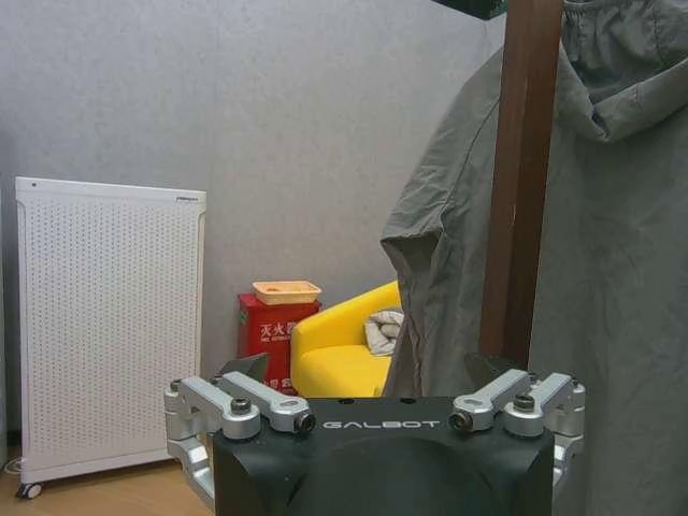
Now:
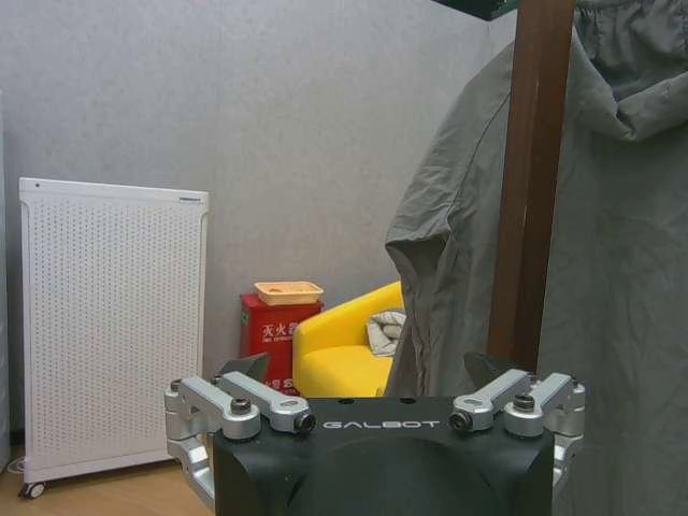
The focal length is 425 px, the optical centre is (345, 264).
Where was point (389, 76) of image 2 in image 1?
[387, 76]
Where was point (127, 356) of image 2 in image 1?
[124, 356]
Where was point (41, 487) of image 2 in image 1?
[38, 487]
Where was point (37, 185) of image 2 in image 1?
[33, 184]
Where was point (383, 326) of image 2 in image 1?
[381, 325]
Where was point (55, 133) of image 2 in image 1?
[52, 133]
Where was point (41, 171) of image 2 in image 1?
[38, 170]
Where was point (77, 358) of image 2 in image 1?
[75, 358]
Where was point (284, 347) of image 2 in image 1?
[282, 347]
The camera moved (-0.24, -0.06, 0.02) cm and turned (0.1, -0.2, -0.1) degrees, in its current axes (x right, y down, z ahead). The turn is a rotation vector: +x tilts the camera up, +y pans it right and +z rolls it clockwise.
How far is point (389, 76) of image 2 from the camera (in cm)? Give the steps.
Same point in image 1: (387, 76)
Lens distortion: small
With the camera's turn undone = (387, 76) rotated by (-0.1, 0.2, 0.1) degrees = (389, 77)
Disparity in y = 77 − 76 = 1 px, too small to triangulate
Estimated depth ≈ 222.2 cm
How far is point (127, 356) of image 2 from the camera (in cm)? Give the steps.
Same point in image 1: (124, 356)
Lens distortion: small
With the camera's turn undone = (124, 356) rotated by (-0.1, 0.2, 0.1) degrees = (126, 356)
Disparity in x = 126 − 127 = -1 px, too small to triangulate
Estimated depth ≈ 152.6 cm
